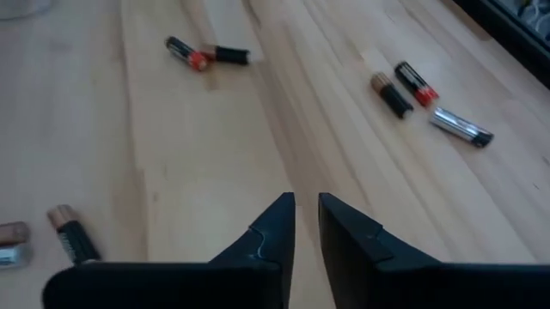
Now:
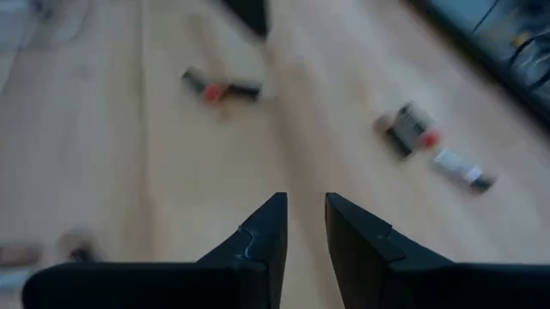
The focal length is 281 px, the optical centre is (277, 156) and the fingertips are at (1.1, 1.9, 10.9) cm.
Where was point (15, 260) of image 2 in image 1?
[2, 240]
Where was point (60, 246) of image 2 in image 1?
[48, 225]
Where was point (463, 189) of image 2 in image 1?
[463, 145]
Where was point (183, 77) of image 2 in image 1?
[166, 44]
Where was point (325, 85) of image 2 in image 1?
[315, 45]
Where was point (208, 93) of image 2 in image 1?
[193, 59]
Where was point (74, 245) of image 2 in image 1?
[60, 222]
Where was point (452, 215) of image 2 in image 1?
[451, 172]
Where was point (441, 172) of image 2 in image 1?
[440, 130]
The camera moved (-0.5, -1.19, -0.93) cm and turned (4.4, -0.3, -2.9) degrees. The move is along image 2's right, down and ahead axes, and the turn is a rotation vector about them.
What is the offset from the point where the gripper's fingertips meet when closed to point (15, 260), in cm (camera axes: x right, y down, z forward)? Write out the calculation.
Match in image 1: (2, 240)
Lens distortion: small
With the camera's turn undone = (2, 240) rotated by (-4.4, 0.3, 2.9) degrees = (-6, 249)
Shift in x = -6 - 15 = -21 px
Pixels from centre = -6 - 277 = -283 px
Depth = (focal length × move right - pixels from centre × move ahead) / shift = (281 × (-0.5) - (-283) × (-0.93)) / (-21) = (-140.5 - 263.19) / (-21) = -403.69 / (-21) = 19.2 cm
Right of the camera ≈ -18.1 cm
Down from the camera ≈ 7.2 cm
From the fingertips = (right, down, depth) - fingertips = (-18.1, 7.2, 19.2) - (1.1, 1.9, 10.9) = (-19.2, 5.3, 8.3) cm
Between the fingers? no
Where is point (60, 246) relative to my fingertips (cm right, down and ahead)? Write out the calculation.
Match in image 1: (48, 225)
Lens distortion: small
With the camera's turn undone = (48, 225) rotated by (-4.4, 0.3, 2.9) degrees = (42, 236)
Shift in x = 42 - 60 = -18 px
Pixels from centre = 42 - 277 = -235 px
Depth = (focal length × move right - pixels from centre × move ahead) / shift = (281 × (-0.5) - (-235) × (-0.93)) / (-18) = (-140.5 - 218.55) / (-18) = -359.05 / (-18) = 19.9 cm
Right of the camera ≈ -15.6 cm
Down from the camera ≈ 6.5 cm
From the fingertips = (right, down, depth) - fingertips = (-15.6, 6.5, 19.9) - (1.1, 1.9, 10.9) = (-16.7, 4.6, 9.0) cm
Between the fingers? no
